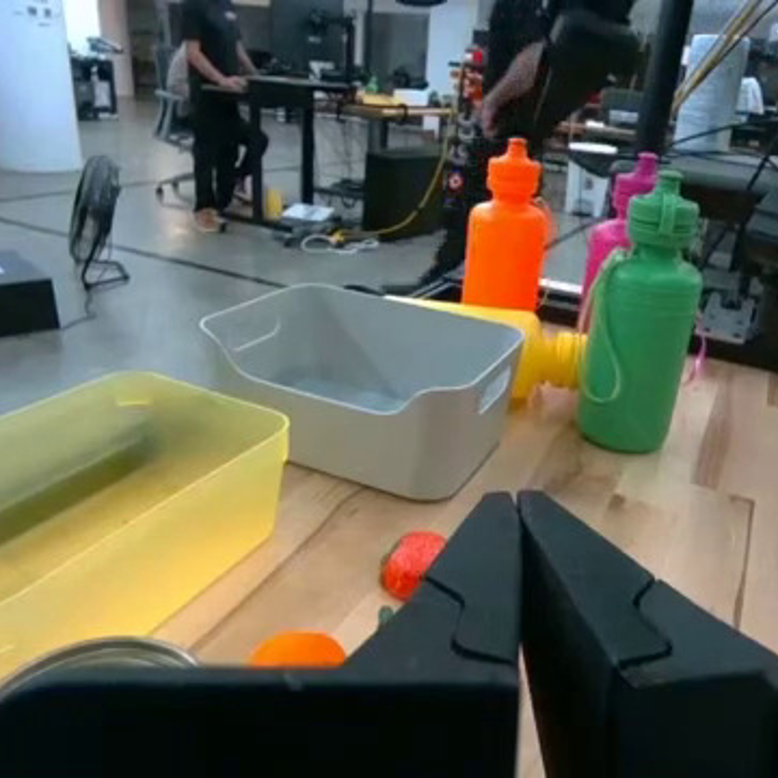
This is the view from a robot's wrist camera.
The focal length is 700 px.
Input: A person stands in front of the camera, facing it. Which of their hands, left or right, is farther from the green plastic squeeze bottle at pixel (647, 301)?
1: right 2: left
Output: 1
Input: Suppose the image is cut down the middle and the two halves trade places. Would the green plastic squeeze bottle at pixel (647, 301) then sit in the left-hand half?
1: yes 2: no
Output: 1
